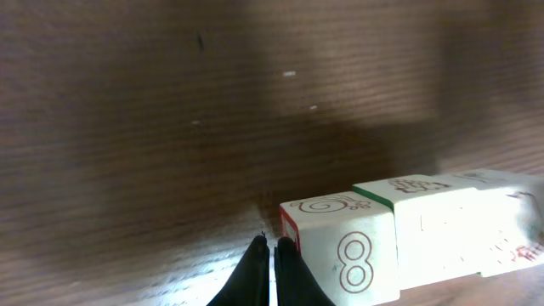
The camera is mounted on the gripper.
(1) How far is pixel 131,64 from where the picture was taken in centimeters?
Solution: 10.3
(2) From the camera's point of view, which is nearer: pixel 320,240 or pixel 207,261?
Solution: pixel 320,240
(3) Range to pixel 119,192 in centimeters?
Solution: 10.5
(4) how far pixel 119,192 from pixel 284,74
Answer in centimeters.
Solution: 8.1
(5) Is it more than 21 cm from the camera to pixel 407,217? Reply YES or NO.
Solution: NO
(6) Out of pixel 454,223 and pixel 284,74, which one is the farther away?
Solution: pixel 284,74
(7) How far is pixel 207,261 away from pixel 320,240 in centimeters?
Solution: 5.7
